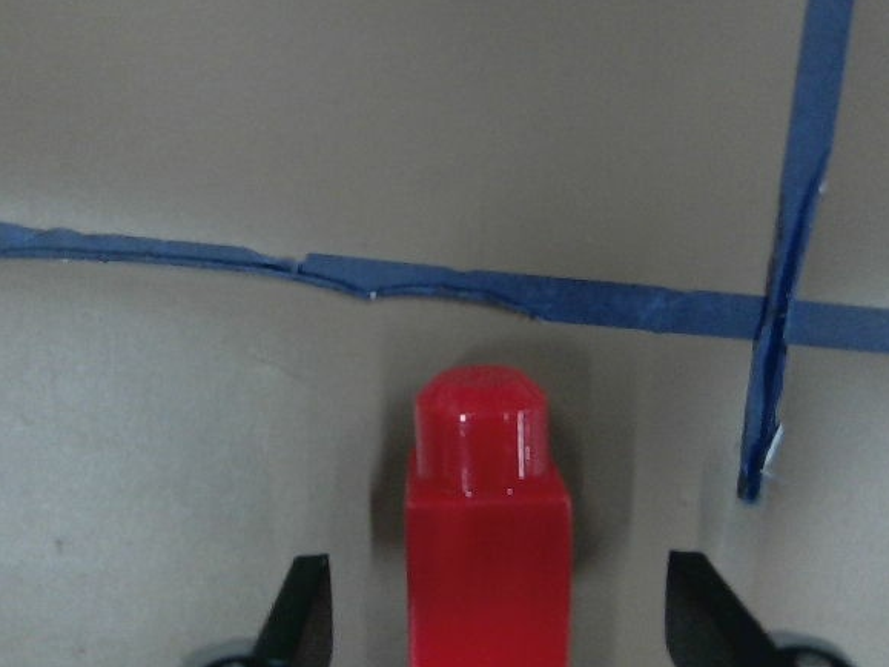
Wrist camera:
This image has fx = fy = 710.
jaw tip to the red block distance = 32 millimeters.
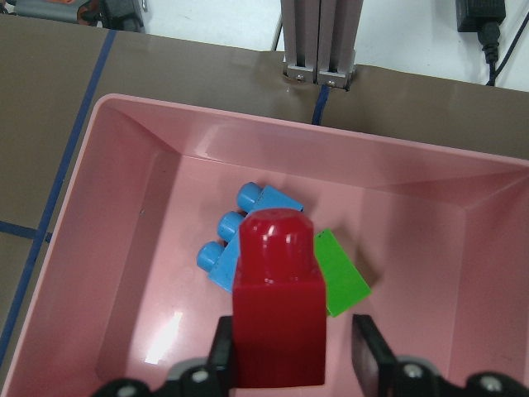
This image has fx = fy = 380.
jaw tip to the red block at pixel (279, 312) distance = 37 millimeters.
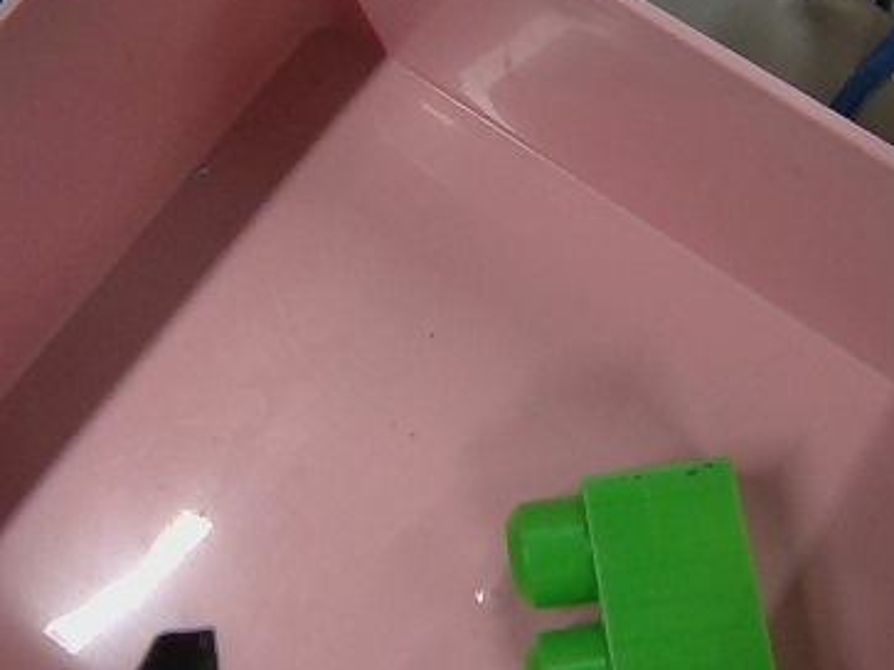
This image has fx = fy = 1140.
jaw tip to the green block at pixel (673, 668) distance = 118 millimeters.
